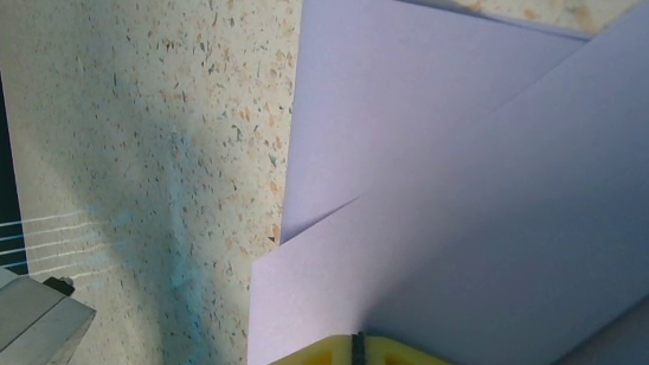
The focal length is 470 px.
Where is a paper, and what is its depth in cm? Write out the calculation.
Location: (551, 213)
Edge pixels: (470, 127), (603, 324)
Apparent size = √((603 - 470)² + (324 - 127)²) = 238 px
Actual size ≈ 3.2 cm
Distance = focal length · actual size / apparent size = 470 · 3.2 / 238 = 6.3 cm
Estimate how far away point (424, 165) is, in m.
0.08
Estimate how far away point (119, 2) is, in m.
0.18
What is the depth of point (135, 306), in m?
0.23
